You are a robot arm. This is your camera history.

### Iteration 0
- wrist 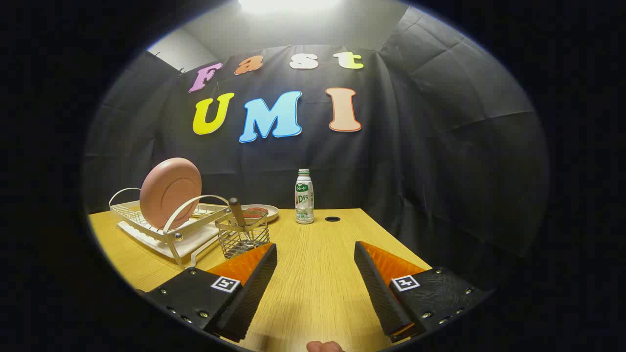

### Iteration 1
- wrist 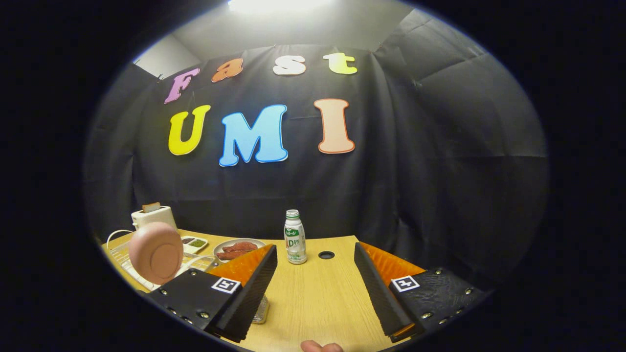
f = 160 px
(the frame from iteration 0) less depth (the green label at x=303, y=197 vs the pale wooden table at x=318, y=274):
the pale wooden table
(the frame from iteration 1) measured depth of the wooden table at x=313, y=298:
0.274 m
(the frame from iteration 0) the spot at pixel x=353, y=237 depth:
0.376 m
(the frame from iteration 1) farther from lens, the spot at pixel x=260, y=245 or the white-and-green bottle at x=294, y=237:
the spot at pixel x=260, y=245
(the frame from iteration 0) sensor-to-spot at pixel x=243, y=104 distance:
0.720 m
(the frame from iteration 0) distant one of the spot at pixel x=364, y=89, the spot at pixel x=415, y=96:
the spot at pixel x=364, y=89
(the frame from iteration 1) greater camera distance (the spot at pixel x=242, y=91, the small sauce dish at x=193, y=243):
the spot at pixel x=242, y=91
